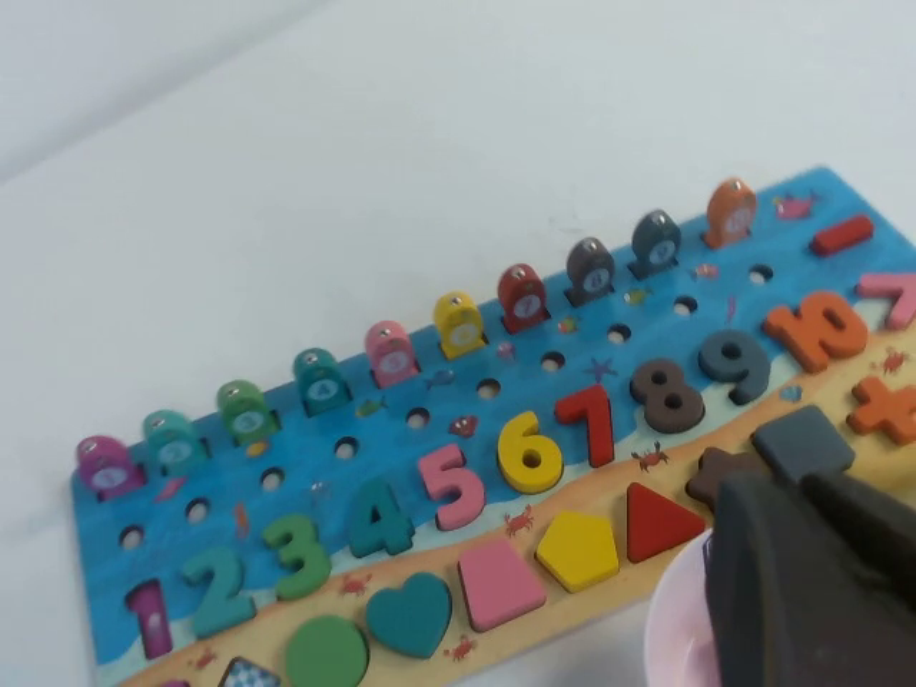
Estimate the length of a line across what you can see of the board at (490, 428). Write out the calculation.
Physical size ≈ 17.2 cm
Opposite edges: (439, 301), (571, 626)
Apparent size = √((571 - 439)² + (626 - 301)²) = 351 px
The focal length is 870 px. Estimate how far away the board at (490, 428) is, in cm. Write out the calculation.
Distance = focal length × physical size / apparent size = 870 × 17.2 / 351 = 42.6 cm
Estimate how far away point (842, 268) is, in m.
0.472
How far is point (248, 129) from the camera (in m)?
0.628
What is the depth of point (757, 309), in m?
0.462
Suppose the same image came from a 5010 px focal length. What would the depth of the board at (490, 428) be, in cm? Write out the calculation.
Distance = focal length × physical size / apparent size = 5010 × 17.2 / 351 = 245.5 cm
